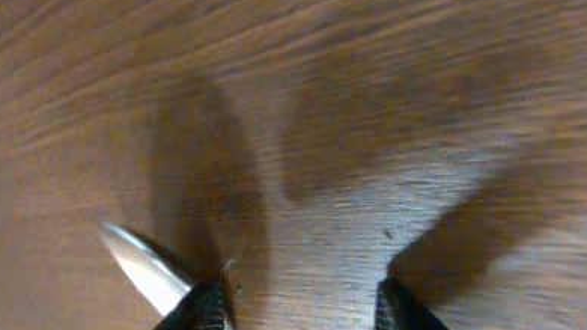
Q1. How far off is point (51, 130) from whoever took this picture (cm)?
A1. 15.2

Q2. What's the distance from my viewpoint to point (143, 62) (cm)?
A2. 11.2

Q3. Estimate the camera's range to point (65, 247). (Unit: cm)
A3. 18.7

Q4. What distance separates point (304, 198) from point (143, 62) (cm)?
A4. 4.9

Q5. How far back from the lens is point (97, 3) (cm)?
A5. 11.3

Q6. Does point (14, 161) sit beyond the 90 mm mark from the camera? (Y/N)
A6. Y

